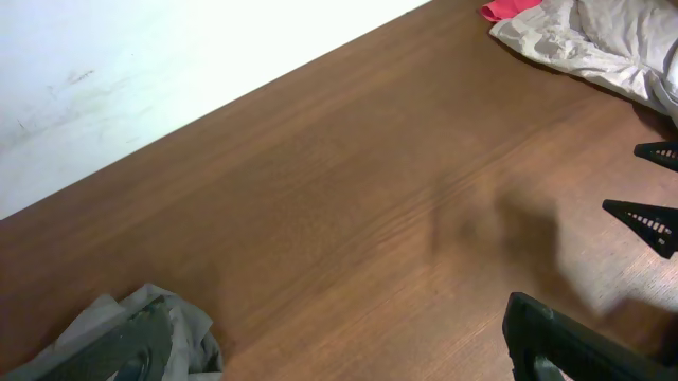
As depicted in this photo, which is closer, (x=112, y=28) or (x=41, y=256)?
(x=112, y=28)

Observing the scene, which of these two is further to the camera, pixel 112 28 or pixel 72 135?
pixel 72 135

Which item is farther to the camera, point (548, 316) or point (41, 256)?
point (41, 256)

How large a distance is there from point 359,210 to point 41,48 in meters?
0.490

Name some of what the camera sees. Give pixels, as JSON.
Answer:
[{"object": "shorts", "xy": [175, 322]}]

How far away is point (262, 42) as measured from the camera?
63.5 centimetres

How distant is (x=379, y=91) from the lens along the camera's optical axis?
2.234 feet

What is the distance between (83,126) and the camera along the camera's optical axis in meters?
0.552

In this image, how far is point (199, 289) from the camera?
50.8cm

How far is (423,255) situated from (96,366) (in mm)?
484

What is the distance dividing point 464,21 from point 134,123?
71.6 cm

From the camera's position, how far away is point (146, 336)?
0.273ft

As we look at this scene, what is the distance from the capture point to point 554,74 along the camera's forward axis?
678mm

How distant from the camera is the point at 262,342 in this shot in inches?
18.42

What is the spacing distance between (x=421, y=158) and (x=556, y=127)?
257 millimetres

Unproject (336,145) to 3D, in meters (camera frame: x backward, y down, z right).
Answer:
(-0.622, -0.083, -0.006)

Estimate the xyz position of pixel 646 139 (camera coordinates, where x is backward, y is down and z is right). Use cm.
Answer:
(-59.3, -9.1, 53.5)

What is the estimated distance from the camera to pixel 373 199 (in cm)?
56.5
